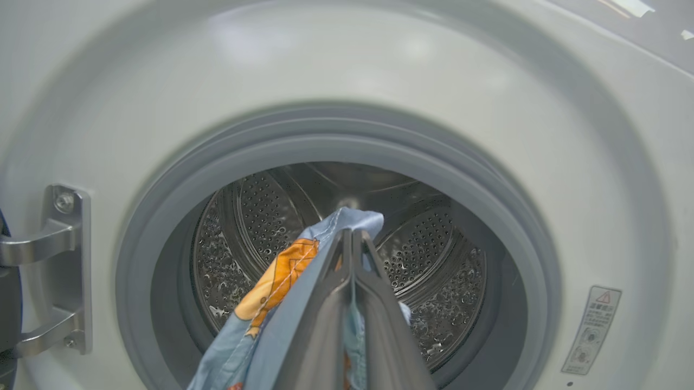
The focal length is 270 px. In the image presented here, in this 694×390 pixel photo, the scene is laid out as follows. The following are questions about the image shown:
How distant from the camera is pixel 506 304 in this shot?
22.6 cm

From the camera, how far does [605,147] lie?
0.501 feet

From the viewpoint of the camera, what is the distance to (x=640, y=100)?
137mm

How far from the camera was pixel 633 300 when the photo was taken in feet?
0.58
